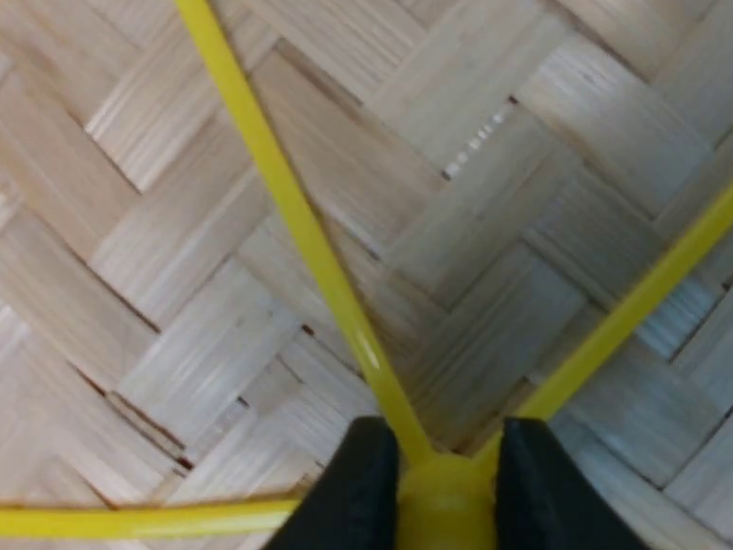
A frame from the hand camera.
(1) Depth to the lid seen at <482, 108>, please. Roughly is fine.
Solution: 13 cm.
(2) Please compute the straight-line distance between point <274, 91> and the lid seen at <482, 108>. Roughly is fine.
Solution: 3 cm.
(3) What distance is point <274, 91> from the camera at? Roughly is fine.
Solution: 13 cm.
(4) Range to point <601, 502>? Roughly is fine.
Solution: 9 cm.
(5) Is the separation between point <593, 26> and the camera under 30 cm?
Solution: Yes.
